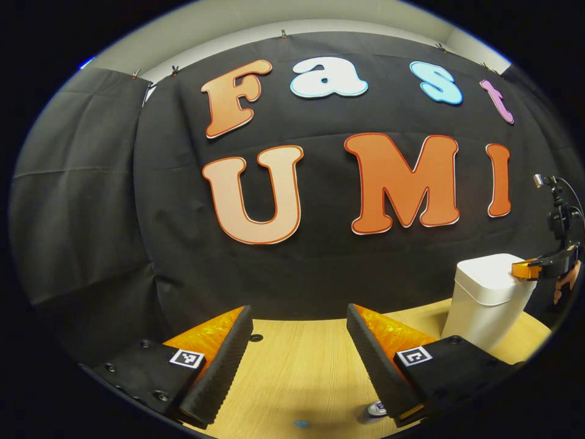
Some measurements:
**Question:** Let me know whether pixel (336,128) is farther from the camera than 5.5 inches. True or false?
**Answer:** True

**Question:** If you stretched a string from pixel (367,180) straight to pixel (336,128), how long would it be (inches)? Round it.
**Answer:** The vector from pixel (367,180) to pixel (336,128) has a length of 4 inches.

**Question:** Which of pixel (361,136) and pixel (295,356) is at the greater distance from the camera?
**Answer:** Given pixel (361,136) and pixel (295,356), the farther one from the lens is pixel (295,356).

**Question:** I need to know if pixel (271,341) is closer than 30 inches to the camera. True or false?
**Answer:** True

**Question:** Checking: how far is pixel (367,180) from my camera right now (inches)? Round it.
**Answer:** Along the camera's viewing axis, pixel (367,180) is 10 inches out.

